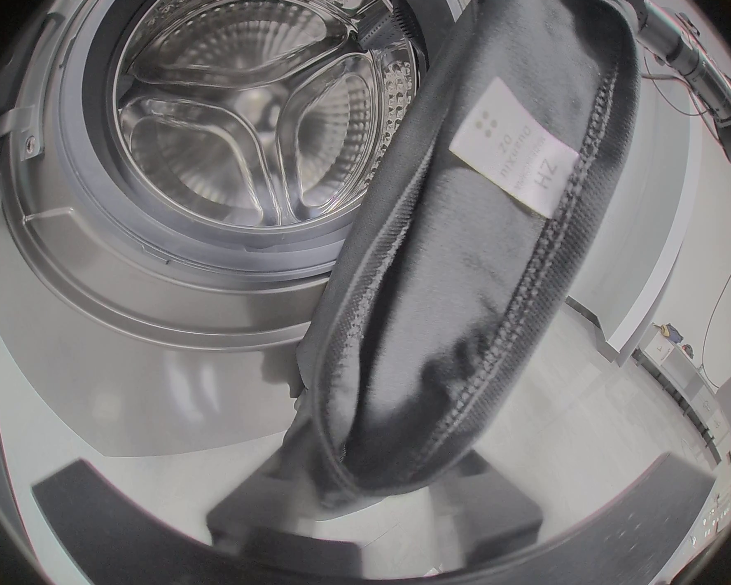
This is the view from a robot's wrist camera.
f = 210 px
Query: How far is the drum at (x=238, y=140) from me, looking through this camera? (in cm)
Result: 28.7 cm
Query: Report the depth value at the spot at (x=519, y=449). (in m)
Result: 0.370 m
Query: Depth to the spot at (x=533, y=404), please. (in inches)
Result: 20.0 in
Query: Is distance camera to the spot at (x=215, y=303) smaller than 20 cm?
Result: yes
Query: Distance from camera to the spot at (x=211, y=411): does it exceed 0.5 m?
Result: no
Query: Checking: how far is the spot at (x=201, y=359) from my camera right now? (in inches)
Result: 6.1 in
